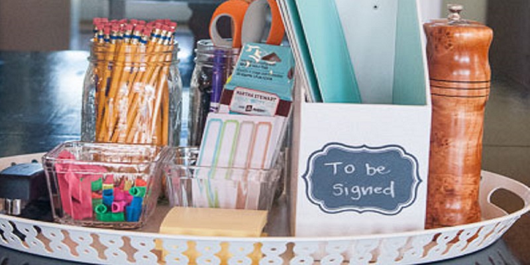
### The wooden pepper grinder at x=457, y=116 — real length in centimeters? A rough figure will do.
about 19 cm

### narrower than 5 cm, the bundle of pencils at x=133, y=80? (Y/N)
N

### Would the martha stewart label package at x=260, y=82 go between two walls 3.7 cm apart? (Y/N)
N

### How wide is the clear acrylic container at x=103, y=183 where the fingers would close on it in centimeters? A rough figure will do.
about 10 cm

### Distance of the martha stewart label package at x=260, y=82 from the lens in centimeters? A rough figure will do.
about 121 cm

